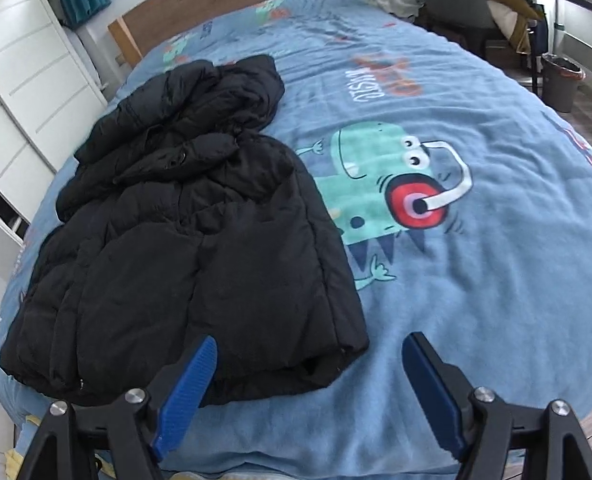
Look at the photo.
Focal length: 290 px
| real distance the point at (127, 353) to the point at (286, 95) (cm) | 47 |
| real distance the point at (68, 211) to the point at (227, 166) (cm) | 39 |
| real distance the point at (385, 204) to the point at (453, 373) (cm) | 21 |
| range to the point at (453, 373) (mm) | 77 |
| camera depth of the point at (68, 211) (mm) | 452 |
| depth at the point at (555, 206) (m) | 0.20 |
